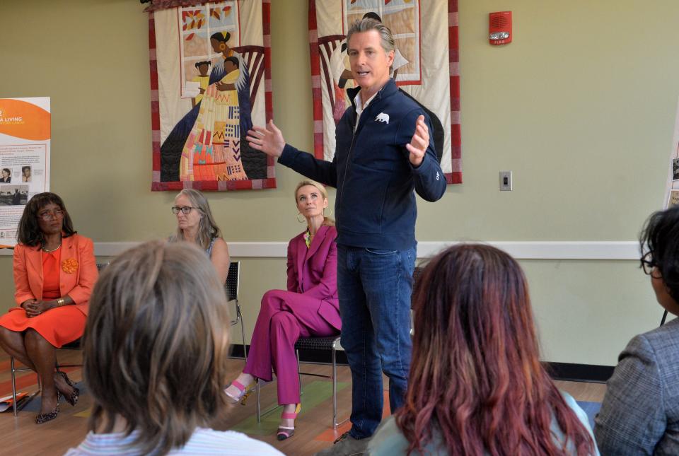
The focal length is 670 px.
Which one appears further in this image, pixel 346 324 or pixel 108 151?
pixel 108 151

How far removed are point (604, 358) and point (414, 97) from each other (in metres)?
1.91

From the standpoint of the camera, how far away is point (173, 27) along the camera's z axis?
15.6 feet

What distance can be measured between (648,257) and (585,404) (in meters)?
0.88

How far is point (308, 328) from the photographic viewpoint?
11.0 ft

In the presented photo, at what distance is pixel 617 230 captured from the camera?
149 inches

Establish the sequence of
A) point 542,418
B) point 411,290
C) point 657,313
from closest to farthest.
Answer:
point 542,418 → point 411,290 → point 657,313

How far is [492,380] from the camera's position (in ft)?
3.48

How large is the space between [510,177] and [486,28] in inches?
35.5

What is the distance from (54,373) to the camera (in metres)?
3.76

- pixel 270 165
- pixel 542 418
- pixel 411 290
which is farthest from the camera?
pixel 270 165

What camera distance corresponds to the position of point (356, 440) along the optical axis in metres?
2.75

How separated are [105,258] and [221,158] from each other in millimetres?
1310

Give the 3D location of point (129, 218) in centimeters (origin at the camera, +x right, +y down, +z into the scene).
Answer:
(-159, -7, 503)

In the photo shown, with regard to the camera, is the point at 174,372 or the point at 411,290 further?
the point at 411,290

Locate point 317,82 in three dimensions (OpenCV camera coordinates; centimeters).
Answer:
(-15, -95, 436)

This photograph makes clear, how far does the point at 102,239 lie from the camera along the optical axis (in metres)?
5.15

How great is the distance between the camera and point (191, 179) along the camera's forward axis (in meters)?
4.75

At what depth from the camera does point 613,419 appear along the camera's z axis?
1273 mm

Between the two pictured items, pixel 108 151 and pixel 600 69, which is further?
pixel 108 151

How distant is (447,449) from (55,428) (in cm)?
298

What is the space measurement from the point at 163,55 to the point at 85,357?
4206 mm

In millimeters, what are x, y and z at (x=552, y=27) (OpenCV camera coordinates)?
(1223, -1156, 3836)
